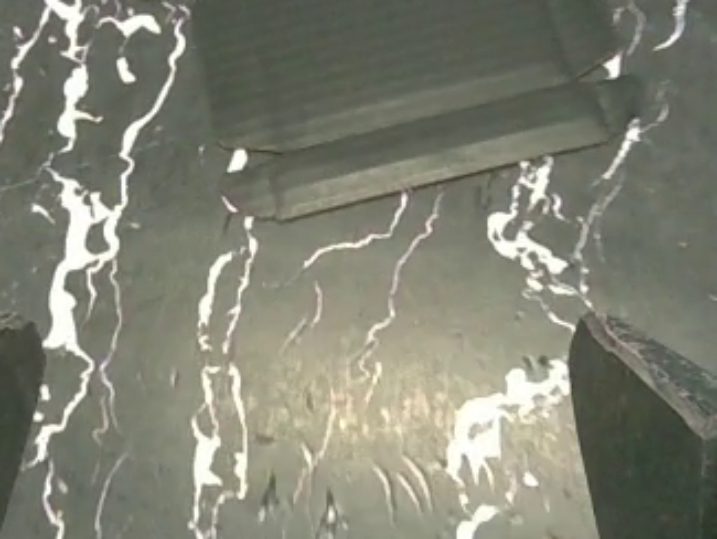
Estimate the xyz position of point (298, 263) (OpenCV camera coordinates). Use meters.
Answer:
(-0.022, -0.002, 0.344)

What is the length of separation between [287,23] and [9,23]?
0.111m

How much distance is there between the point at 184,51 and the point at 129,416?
14.0cm

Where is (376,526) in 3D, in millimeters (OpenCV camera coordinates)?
(6, 84, 320)

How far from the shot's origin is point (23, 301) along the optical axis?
344mm

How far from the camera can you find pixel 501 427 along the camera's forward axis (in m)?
0.327

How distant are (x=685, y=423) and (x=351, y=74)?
27.9 cm

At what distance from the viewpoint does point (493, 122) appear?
0.356 m

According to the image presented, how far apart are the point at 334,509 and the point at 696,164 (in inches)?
7.04

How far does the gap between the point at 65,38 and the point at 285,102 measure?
9.3 centimetres

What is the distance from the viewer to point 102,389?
334 millimetres

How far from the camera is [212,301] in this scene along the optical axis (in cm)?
34.1

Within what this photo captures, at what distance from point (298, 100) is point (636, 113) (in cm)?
12.7

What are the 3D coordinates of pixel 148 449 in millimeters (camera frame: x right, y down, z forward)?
(-72, 61, 329)

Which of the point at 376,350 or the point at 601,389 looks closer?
the point at 601,389

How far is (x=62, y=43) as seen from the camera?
371 millimetres

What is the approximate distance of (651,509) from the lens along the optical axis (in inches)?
4.45

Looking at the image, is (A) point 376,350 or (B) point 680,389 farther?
(A) point 376,350

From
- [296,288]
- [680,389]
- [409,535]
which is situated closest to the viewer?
[680,389]

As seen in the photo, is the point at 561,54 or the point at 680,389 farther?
the point at 561,54

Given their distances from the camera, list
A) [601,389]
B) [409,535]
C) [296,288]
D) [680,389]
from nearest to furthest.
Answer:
[680,389] → [601,389] → [409,535] → [296,288]

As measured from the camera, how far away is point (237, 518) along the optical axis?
1.056 feet

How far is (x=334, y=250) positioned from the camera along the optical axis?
345 millimetres
